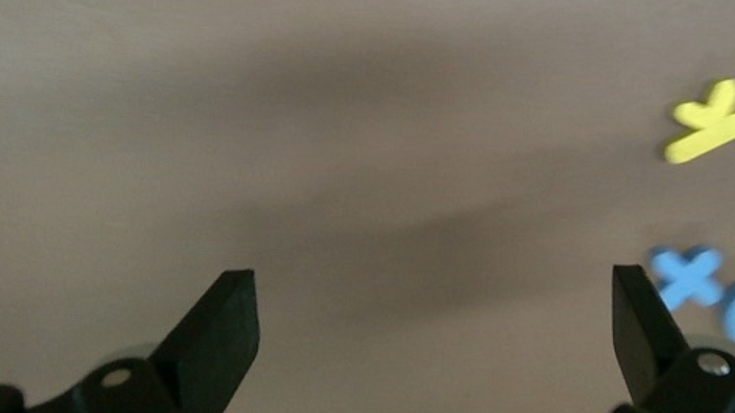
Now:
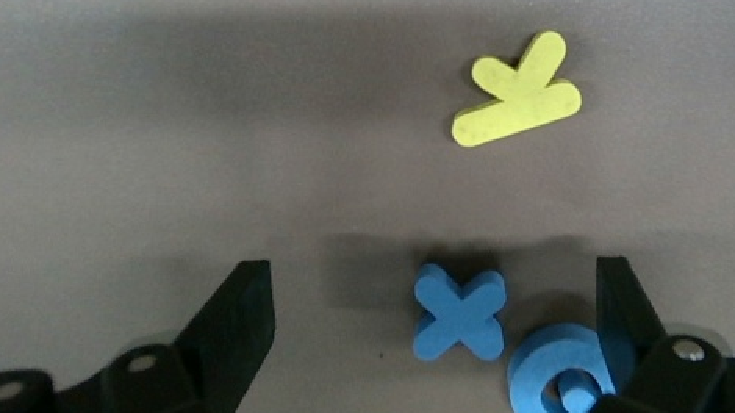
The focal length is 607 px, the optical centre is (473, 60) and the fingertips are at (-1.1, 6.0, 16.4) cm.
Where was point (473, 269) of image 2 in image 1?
[688, 245]
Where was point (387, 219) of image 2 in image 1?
[625, 220]
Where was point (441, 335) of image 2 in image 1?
[676, 292]
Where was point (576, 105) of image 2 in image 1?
out of view
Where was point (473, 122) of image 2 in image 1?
[679, 147]
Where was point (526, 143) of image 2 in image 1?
[715, 154]
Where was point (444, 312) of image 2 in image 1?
[675, 276]
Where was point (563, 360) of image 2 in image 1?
out of view
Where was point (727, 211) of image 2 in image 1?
out of view
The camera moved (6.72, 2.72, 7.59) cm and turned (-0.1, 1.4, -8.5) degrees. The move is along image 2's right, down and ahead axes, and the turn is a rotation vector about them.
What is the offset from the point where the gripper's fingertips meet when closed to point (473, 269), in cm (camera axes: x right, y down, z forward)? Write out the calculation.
Same point in image 1: (688, 245)
Lens distortion: small
With the camera's turn undone = (688, 245) rotated by (0.1, -1.4, 8.5) degrees = (642, 271)
Disparity in x = 642 − 473 = 169 px
Pixels from centre = 642 − 473 = 169 px
Depth = (focal length × move right − pixels from centre × move ahead) ÷ disparity = (607 × 6.72 − 169 × 7.59) ÷ 169 = (4079.04 − 1282.71) ÷ 169 = 2796.33 ÷ 169 = 16.5 cm
Right of the camera = (x − centre x) × depth ÷ focal length = (473 − 473) × 16.5 ÷ 607 = 0.0 cm
Down from the camera = (y − centre y) × depth ÷ focal length = (269 − 60) × 16.5 ÷ 607 = 5.7 cm
From the fingertips = (right, down, depth) − fingertips = (0.0, 5.7, 16.5) − (-1.1, 6.0, 16.4) = (1.1, -0.3, 0.1) cm
Would closing now pinch that exact spot? yes
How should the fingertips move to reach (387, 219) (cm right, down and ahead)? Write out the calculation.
Same point in image 1: (625, 220)
Lens distortion: small
With the camera's turn undone = (625, 220) rotated by (0.1, -1.4, 8.5) degrees = (584, 238)
Disparity in x = 584 − 387 = 197 px
Pixels from centre = 584 − 473 = 111 px
Depth = (focal length × move right − pixels from centre × move ahead) ÷ disparity = (607 × 6.72 − 111 × 7.59) ÷ 197 = (4079.04 − 842.49) ÷ 197 = 3236.55 ÷ 197 = 16.4 cm
Right of the camera = (x − centre x) × depth ÷ focal length = (387 − 473) × 16.4 ÷ 607 = -2.3 cm
Down from the camera = (y − centre y) × depth ÷ focal length = (219 − 60) × 16.4 ÷ 607 = 4.3 cm
From the fingertips = (right, down, depth) − fingertips = (-2.3, 4.3, 16.4) − (-1.1, 6.0, 16.4) = (-1.2, -1.7, 0.0) cm
Would closing now pinch that exact spot? maybe
